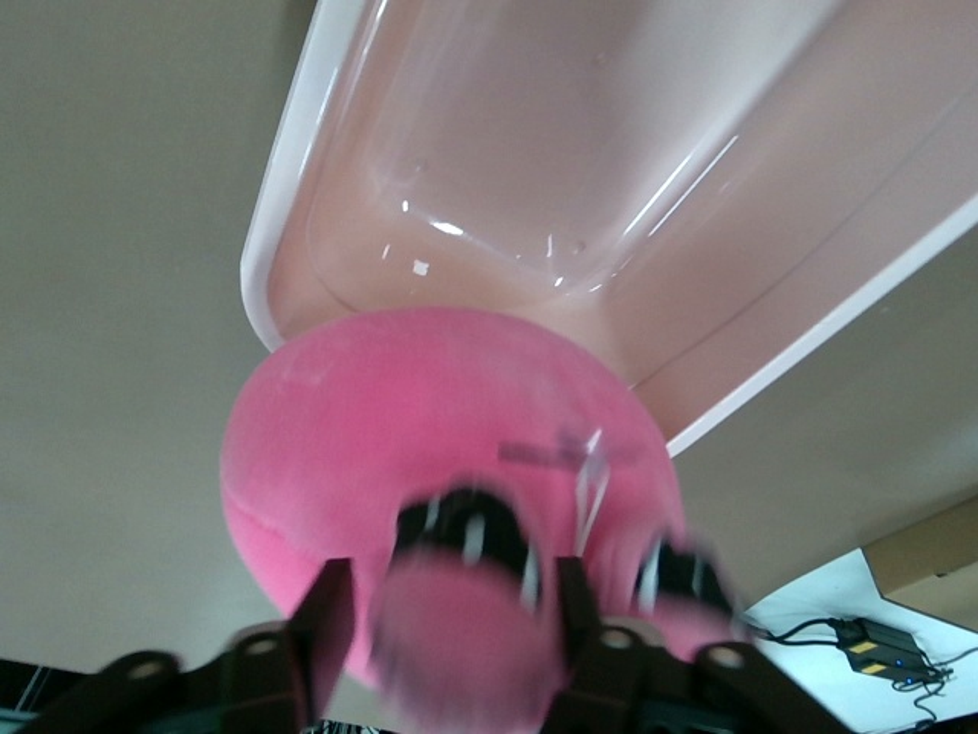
Right or left: which way to slide the gripper toward the pink plush at <382, 412>?
A: left B: right
Answer:
A
Find the gripper-frame vertical offset from the pointing axis to the pink plush at <382, 412>.
A: 0.041 meters down B: 0.041 meters up
Answer:
B
How far ahead of the fingertips is the pink plush at <382, 412>, measured along the gripper's pointing direction?
A: 0.077 meters B: 0.038 meters
Answer:
B
